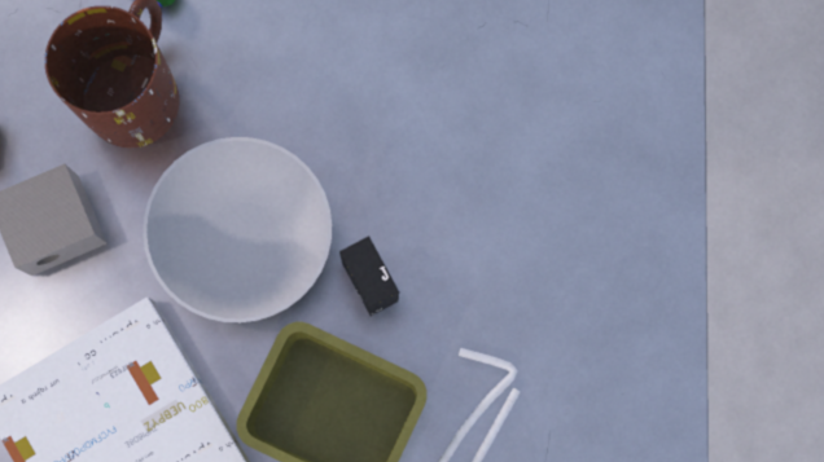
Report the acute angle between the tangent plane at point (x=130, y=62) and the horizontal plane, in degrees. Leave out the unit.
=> 1
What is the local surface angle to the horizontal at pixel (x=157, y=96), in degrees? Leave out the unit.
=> 90
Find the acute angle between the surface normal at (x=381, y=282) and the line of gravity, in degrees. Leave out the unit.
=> 0
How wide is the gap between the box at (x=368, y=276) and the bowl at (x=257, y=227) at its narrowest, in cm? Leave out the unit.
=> 0.9
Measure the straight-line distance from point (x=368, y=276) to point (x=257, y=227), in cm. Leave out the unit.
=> 12.1
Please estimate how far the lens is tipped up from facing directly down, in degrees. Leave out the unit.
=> 11
